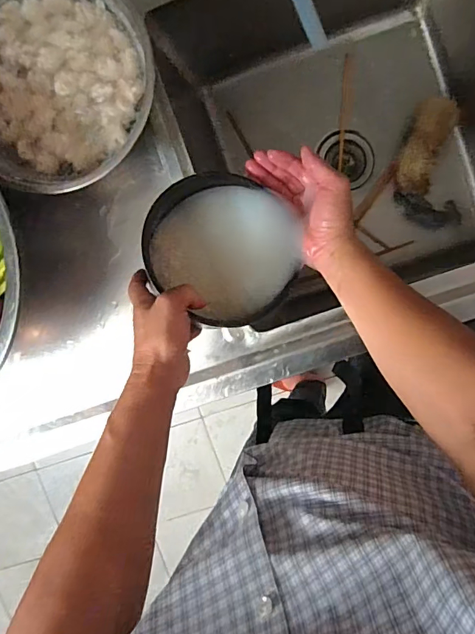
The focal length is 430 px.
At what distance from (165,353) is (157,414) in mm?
54

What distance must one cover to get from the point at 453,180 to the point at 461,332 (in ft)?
1.811

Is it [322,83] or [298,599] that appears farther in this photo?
[322,83]

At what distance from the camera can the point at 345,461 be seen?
395 millimetres

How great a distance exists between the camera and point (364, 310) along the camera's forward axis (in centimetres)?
42.9

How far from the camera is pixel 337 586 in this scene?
0.939ft

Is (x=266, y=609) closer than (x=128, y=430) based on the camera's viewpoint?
Yes

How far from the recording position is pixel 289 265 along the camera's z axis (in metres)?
0.499

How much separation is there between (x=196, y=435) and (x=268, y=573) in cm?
121.5

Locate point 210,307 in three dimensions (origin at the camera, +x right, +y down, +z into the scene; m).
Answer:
(-0.027, -0.013, 0.510)

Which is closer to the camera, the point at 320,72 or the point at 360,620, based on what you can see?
the point at 360,620

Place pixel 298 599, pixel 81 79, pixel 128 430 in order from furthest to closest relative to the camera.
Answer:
pixel 81 79, pixel 128 430, pixel 298 599

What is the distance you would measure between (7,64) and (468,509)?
719 mm

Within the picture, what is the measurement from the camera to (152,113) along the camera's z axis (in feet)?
1.904

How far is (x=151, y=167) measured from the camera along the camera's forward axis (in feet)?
1.990

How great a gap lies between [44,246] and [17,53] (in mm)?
245

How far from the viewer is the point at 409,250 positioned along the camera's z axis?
81.5cm

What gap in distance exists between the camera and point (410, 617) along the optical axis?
9.45 inches

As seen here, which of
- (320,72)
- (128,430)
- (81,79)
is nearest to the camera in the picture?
(128,430)

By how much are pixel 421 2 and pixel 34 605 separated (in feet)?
3.313

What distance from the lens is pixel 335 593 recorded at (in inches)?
11.22

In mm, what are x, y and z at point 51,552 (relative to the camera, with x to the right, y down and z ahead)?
(-138, 179, 369)

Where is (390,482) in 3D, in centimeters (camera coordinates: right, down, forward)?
(13.5, 14.2, 36.8)
